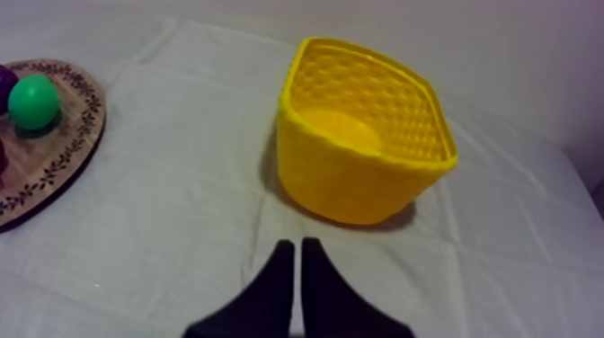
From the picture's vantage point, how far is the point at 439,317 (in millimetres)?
306

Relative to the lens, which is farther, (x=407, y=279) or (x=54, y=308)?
(x=407, y=279)

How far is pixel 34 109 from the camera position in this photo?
278 millimetres

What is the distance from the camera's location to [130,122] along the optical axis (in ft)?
1.19

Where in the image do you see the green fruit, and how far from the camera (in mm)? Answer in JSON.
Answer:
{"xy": [32, 102], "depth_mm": 275}

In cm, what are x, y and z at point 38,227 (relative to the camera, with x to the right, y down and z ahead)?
(-24.4, 5.2, 23.9)

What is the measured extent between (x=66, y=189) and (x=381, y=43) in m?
0.56

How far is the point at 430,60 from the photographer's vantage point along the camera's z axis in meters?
0.63

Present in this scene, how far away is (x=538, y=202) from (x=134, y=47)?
0.71 meters

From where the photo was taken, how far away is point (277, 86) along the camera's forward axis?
0.50 metres

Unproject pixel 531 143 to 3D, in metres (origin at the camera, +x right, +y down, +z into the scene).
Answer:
(0.491, -0.060, 0.670)

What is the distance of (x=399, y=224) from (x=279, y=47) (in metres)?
0.38

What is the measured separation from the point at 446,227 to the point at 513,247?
0.12m

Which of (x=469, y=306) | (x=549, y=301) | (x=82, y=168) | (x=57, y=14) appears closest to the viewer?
(x=82, y=168)

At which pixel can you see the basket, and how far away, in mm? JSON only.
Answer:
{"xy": [350, 183], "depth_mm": 299}

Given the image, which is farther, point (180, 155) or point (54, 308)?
point (180, 155)

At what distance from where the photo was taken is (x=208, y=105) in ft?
1.39

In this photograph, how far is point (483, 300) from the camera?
335 millimetres

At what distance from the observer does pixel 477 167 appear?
0.52 m
